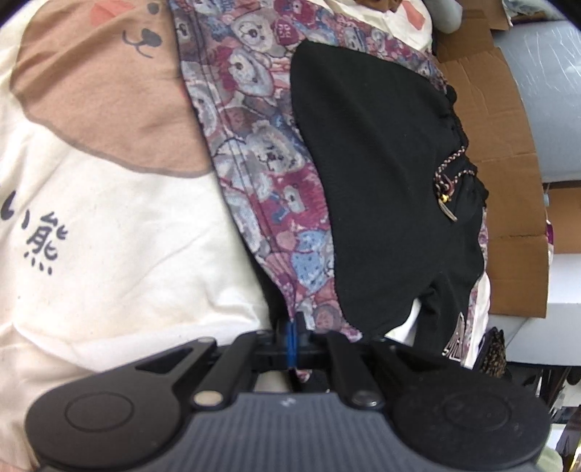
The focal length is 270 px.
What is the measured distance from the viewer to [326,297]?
0.18 meters

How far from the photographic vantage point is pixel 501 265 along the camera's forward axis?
579 mm

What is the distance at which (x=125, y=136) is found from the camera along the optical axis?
0.10 meters

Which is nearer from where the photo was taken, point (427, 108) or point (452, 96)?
point (427, 108)

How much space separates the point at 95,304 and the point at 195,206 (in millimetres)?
72

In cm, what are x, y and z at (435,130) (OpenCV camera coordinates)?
(21.8, -18.5, 31.8)

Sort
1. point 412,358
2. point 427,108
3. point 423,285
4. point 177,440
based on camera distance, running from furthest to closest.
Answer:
point 427,108, point 423,285, point 412,358, point 177,440

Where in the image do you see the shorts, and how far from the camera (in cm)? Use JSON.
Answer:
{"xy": [381, 181], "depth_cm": 22.6}

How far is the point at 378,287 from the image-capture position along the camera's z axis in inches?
8.68

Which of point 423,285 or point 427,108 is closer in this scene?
point 423,285

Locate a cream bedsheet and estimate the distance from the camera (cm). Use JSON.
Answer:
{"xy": [127, 236], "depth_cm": 11.2}

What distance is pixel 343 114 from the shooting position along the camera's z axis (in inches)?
7.73

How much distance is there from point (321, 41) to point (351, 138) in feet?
0.35

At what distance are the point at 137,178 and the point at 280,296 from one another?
0.10 metres

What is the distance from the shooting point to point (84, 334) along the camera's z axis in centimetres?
9.5

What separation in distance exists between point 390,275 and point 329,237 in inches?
3.19

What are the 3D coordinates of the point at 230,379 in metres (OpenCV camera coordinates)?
(-0.016, 0.035, 0.070)

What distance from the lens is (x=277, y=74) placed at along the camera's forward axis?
0.16 metres

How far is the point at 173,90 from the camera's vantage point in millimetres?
118
